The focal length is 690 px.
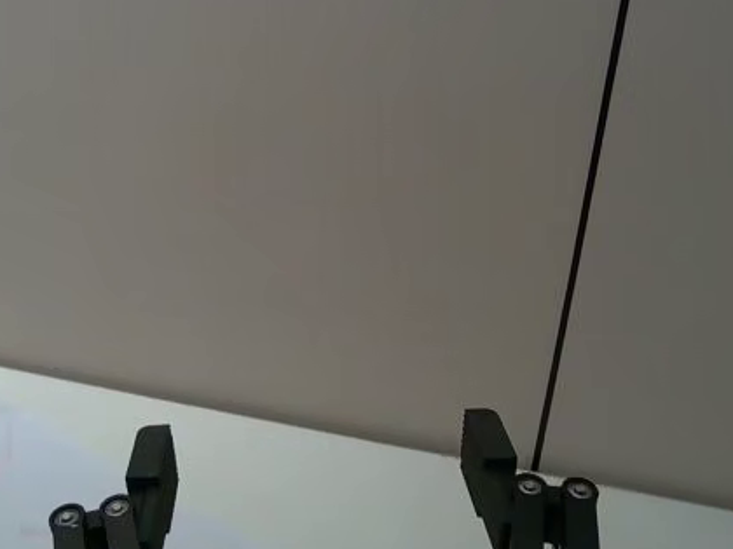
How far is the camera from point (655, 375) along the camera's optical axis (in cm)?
42.9

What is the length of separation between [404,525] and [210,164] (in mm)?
257

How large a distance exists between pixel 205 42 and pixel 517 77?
0.586 ft

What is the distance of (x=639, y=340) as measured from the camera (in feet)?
1.380

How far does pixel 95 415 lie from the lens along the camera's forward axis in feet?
1.604

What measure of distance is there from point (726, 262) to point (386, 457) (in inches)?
9.54

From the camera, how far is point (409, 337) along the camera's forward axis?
0.458m

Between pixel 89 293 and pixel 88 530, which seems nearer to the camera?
pixel 88 530

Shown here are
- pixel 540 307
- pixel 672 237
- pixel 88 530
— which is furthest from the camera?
pixel 540 307

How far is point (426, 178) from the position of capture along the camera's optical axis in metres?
0.403

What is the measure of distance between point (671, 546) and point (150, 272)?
37.8 cm

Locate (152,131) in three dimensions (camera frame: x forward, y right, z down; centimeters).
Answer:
(43.0, -13.8, -9.2)

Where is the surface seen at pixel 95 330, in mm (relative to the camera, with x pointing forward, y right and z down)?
(521, -212, 44)

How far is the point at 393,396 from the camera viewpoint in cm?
48.4

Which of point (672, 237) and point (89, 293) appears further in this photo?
point (89, 293)

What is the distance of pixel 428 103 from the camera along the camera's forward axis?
0.382 m

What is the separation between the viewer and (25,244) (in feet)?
1.637

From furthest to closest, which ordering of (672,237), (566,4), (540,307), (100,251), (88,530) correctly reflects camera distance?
(100,251) > (540,307) > (672,237) > (566,4) > (88,530)

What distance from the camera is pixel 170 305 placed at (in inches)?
19.42

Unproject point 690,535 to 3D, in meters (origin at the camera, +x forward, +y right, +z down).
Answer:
(0.441, 0.196, 0.160)

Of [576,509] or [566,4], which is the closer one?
[576,509]

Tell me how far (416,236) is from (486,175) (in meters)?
0.057

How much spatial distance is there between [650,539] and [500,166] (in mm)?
246
